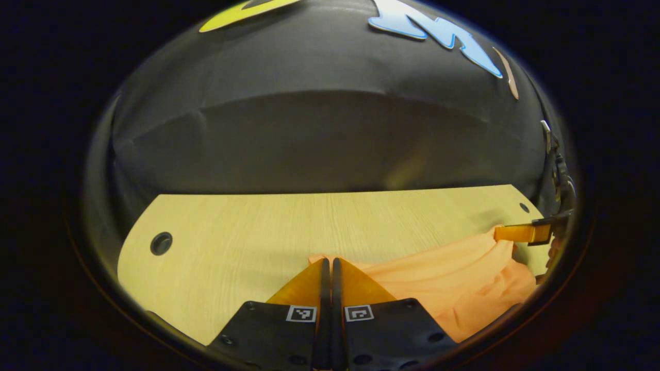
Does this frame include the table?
yes
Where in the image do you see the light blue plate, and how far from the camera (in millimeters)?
can't see any light blue plate
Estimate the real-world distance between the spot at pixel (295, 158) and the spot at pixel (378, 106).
about 165 millimeters
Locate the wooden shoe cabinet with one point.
no wooden shoe cabinet in this image
